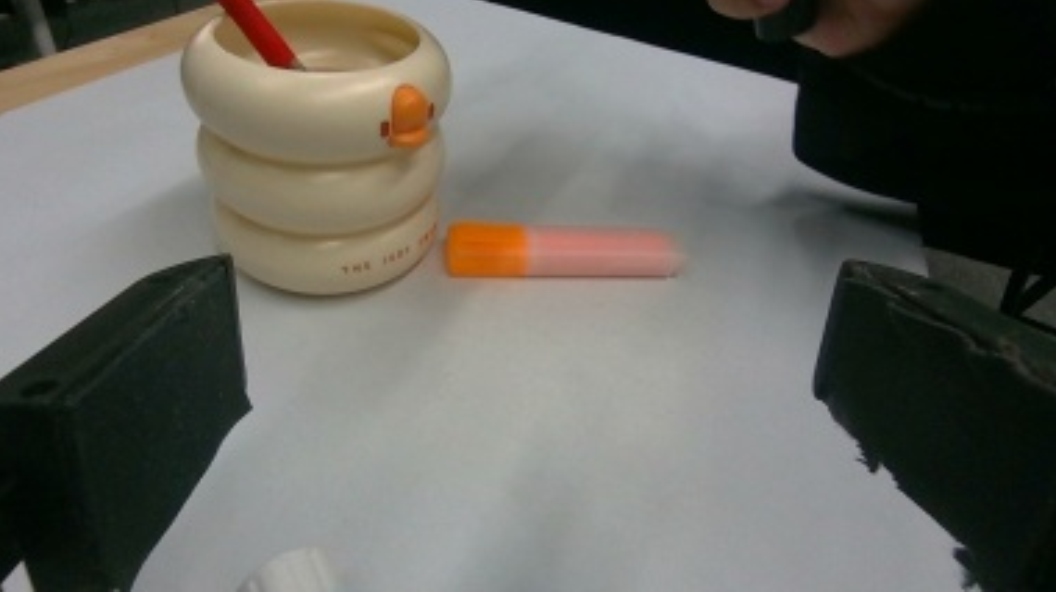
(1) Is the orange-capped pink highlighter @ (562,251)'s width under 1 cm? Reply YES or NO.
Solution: NO
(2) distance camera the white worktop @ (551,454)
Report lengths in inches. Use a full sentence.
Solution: The white worktop @ (551,454) appears at a camera distance of 8.5 in.
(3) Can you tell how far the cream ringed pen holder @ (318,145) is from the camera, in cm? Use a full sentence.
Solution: From where the picture was taken, the cream ringed pen holder @ (318,145) is about 21.0 cm away.
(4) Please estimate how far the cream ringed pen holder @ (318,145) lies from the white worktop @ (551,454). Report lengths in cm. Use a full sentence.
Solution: A straight line from the cream ringed pen holder @ (318,145) to the white worktop @ (551,454) would be 13.6 cm long.
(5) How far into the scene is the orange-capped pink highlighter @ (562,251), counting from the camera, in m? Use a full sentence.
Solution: The orange-capped pink highlighter @ (562,251) appears at a camera distance of 0.283 m.
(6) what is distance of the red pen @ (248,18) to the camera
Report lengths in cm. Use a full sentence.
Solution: The red pen @ (248,18) has a depth from the camera of 22.4 cm.
